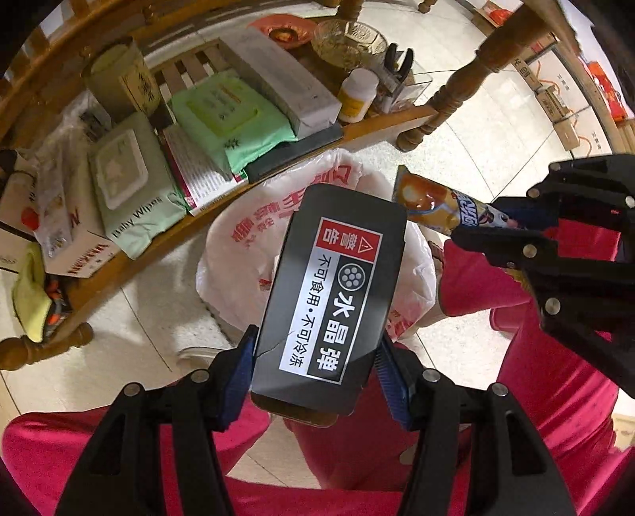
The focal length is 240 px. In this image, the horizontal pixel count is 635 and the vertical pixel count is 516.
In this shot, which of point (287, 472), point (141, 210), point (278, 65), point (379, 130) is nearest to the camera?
point (141, 210)

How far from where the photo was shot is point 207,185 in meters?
0.265

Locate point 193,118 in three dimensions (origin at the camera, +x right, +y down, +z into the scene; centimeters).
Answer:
(-14.7, -17.8, 22.7)

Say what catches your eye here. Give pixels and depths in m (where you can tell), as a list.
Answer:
- white bottle [357, 95]: 0.260 m
- low wooden shelf [377, 127]: 0.335 m
- white plastic bag [254, 234]: 0.308 m
- wrapper [432, 202]: 0.106 m
- flat black box [333, 293]: 0.099 m
- glass bowl [349, 40]

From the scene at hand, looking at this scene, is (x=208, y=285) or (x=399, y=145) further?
(x=399, y=145)

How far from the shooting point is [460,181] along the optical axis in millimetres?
566

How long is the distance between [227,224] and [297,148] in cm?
13.8

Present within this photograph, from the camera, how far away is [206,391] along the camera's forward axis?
70mm

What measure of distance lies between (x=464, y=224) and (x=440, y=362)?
1.819 feet

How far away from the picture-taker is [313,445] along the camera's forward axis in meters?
0.282

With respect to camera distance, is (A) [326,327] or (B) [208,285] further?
(B) [208,285]

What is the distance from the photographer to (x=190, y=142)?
0.861 ft

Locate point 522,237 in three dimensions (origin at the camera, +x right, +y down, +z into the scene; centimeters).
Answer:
(9.5, -1.3, 8.1)

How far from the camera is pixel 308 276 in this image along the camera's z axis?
10.0 cm

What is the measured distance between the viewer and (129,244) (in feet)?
0.733

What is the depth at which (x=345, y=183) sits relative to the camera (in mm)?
304

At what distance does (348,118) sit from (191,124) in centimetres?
22.0

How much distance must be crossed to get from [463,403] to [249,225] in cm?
27.4
